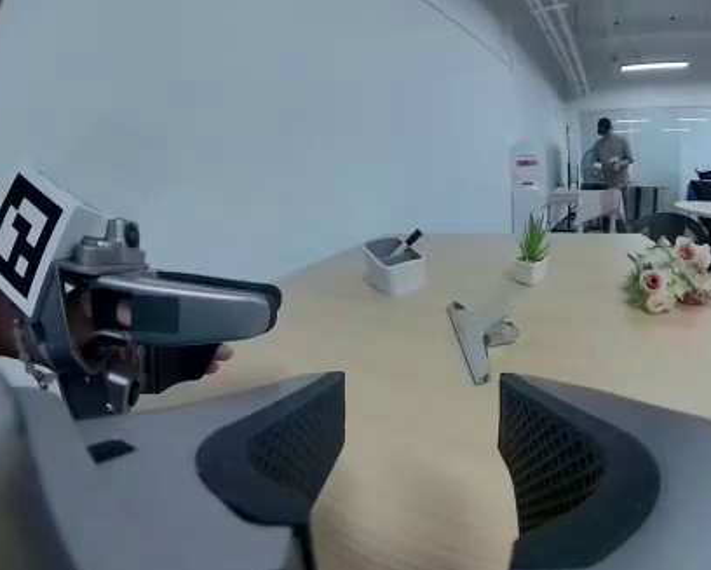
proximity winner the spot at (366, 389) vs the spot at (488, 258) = the spot at (366, 389)
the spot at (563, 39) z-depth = 1793 mm
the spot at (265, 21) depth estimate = 670 mm
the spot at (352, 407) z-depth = 263 mm
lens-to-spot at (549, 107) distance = 2815 mm
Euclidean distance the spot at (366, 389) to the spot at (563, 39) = 4412 mm
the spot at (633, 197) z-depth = 2983 mm
